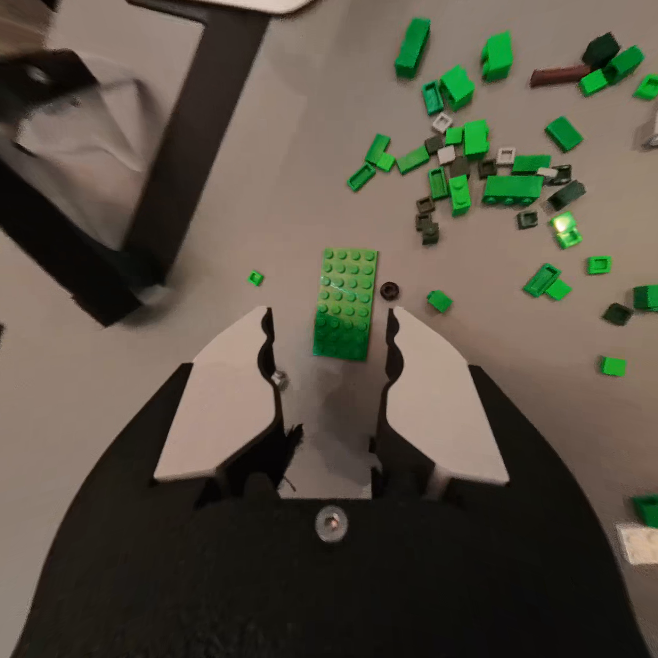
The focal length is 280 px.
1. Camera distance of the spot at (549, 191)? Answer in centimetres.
The camera is 14.0cm from the spot at (549, 191).
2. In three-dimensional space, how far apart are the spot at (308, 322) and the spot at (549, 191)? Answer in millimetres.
Straight line: 143mm.
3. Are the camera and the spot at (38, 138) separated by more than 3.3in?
Yes.
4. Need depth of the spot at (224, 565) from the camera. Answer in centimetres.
Somewhere near 4.4cm.
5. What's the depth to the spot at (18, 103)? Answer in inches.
Roughly 5.1in from the viewpoint.
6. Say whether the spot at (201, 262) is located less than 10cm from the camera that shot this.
No.
